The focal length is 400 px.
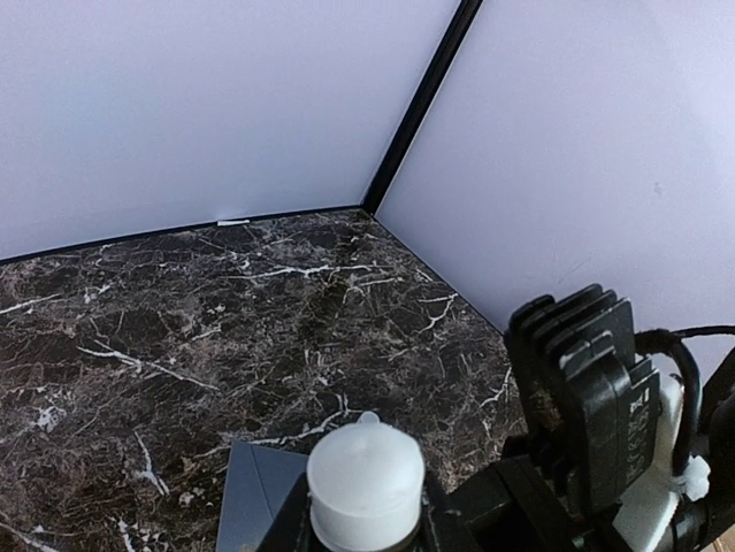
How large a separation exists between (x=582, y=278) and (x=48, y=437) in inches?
32.59

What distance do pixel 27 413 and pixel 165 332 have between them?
0.193 m

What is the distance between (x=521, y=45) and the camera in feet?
2.113

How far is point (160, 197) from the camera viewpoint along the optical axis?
0.543 meters

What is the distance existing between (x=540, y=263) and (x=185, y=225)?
25.85 inches

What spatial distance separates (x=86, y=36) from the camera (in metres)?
0.313

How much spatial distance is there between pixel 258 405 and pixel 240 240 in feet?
0.996

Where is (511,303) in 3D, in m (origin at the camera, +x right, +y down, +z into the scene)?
(0.299, 0.056, 0.785)

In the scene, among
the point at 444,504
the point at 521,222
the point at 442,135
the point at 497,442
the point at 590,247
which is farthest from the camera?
the point at 442,135

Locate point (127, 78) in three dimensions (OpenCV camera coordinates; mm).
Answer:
(-299, -248, 387)

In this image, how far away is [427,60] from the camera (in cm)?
75.3

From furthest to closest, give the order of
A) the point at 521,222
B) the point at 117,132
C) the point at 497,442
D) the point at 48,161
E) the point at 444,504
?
the point at 521,222, the point at 497,442, the point at 117,132, the point at 48,161, the point at 444,504

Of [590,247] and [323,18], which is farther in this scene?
[590,247]

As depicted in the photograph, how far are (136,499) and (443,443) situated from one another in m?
0.362

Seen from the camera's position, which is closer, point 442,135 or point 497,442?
point 497,442

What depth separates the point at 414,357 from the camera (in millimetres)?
579

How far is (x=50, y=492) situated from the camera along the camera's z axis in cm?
22.9

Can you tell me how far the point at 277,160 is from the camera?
0.673 m

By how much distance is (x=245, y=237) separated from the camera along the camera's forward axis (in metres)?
0.632

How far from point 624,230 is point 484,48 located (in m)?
0.451

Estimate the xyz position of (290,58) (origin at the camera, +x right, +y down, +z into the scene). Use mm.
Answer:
(-118, -338, 542)

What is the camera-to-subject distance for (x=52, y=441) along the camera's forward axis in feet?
0.866
